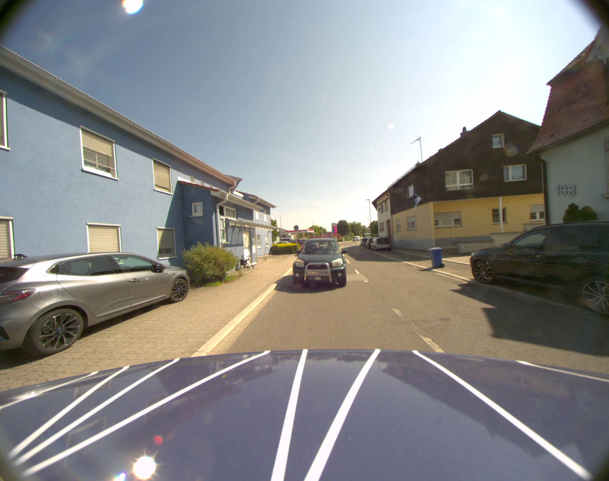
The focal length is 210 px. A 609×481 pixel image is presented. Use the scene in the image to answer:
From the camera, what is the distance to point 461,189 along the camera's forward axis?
18.2 meters

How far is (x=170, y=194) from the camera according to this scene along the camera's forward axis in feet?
30.5

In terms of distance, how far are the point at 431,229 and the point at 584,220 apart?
35.7 feet

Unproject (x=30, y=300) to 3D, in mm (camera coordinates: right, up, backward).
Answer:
(-3719, -774, -2893)

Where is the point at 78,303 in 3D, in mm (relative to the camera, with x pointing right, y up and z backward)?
(-3562, -949, -3354)

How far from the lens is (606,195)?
688 centimetres

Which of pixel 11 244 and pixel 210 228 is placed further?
pixel 210 228

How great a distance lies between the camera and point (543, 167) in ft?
28.1

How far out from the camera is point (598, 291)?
3.69 m

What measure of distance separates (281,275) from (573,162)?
12064mm

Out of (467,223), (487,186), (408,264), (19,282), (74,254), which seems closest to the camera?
(19,282)

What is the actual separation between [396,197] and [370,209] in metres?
13.4

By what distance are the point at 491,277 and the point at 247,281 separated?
27.5 ft

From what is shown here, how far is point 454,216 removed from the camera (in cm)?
1890

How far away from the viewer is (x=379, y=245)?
22489mm

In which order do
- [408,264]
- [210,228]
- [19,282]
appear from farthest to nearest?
[408,264] → [210,228] → [19,282]

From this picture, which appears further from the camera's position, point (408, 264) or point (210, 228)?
point (408, 264)

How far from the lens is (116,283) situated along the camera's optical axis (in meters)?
4.04

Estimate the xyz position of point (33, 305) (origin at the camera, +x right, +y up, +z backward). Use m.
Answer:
(-3.68, -0.85, -2.89)

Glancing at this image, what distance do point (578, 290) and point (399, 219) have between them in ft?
72.2

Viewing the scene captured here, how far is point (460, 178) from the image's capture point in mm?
17537

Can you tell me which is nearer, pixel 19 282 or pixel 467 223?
pixel 19 282

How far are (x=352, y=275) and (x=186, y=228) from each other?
312 inches
